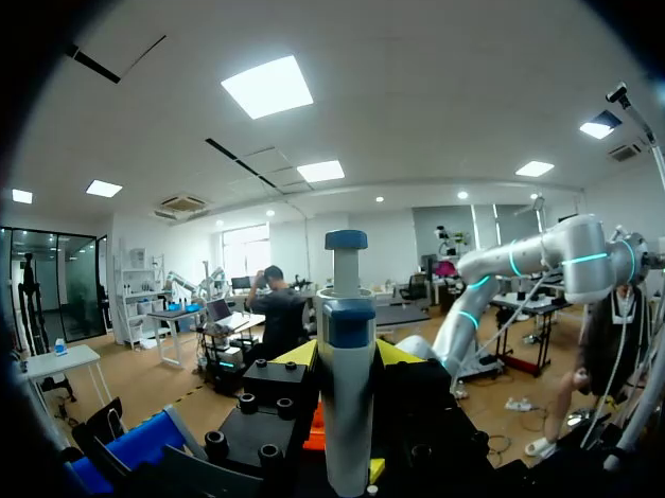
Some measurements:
Along the depth axis, the point at 420,150 lies beyond the point at 279,107 by 3.4 feet.
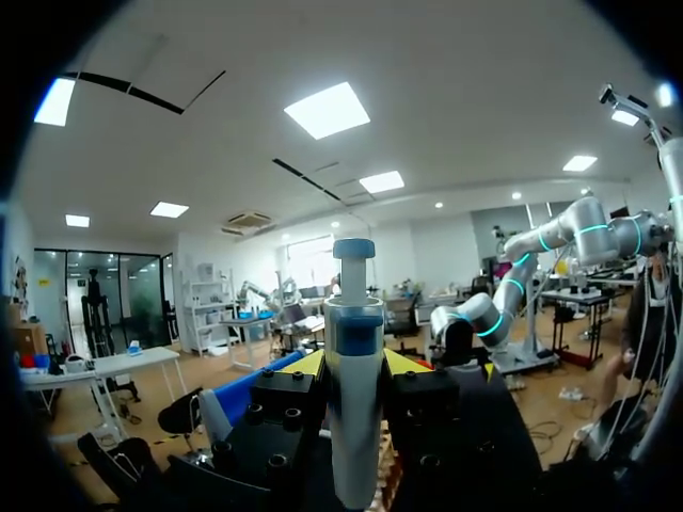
Along the depth axis, the point at 464,254 lies beyond the point at 197,270 by 3.2 feet.
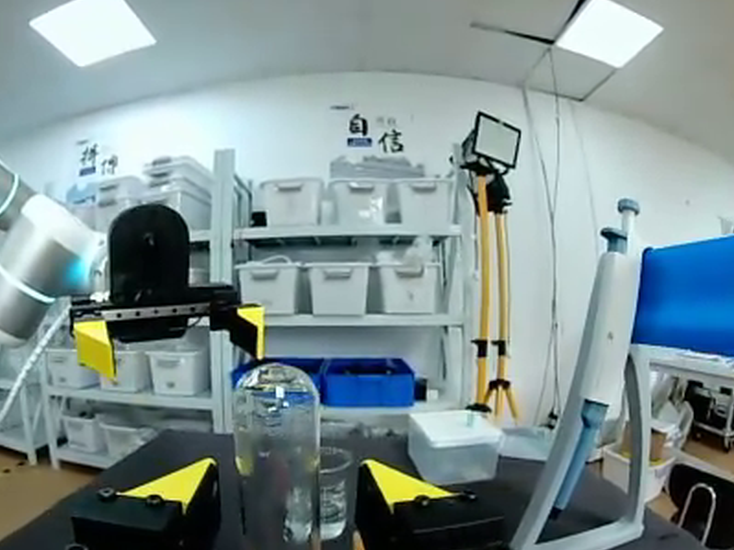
Along the depth axis, the point at 538,98 lies beyond the point at 613,271 by 7.7 feet.
